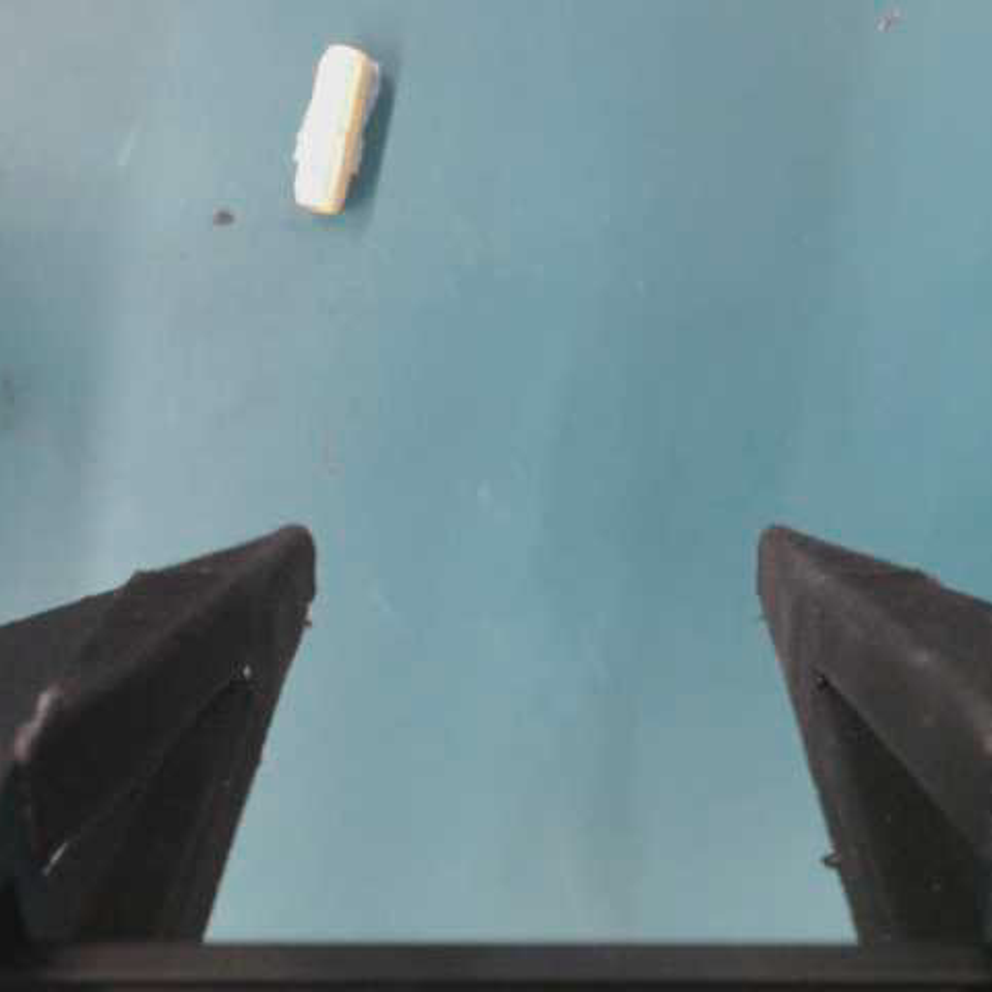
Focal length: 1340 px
Operator: The length of the rod is what in cm?
Robot: 2.4 centimeters.
